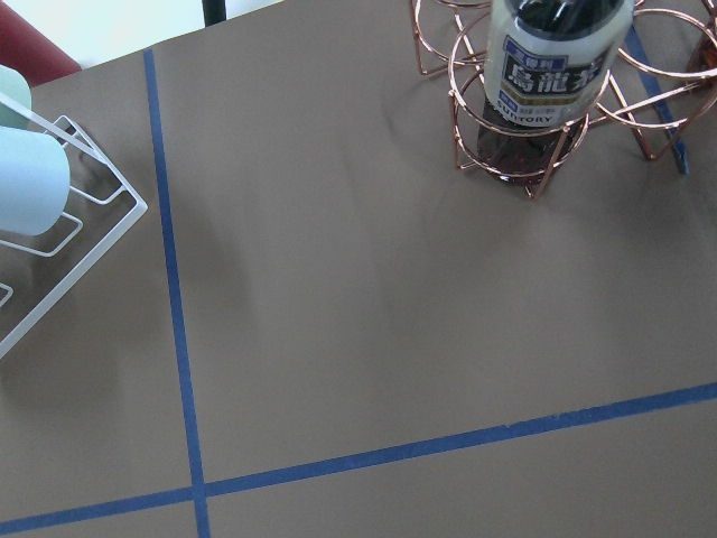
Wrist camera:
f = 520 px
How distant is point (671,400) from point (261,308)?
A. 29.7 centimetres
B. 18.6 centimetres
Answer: A. 29.7 centimetres
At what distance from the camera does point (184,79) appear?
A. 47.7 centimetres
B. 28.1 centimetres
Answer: A. 47.7 centimetres
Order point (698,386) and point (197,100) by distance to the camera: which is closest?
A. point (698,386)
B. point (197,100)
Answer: A. point (698,386)
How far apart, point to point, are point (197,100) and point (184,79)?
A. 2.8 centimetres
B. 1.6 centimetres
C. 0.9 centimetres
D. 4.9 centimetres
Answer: A. 2.8 centimetres
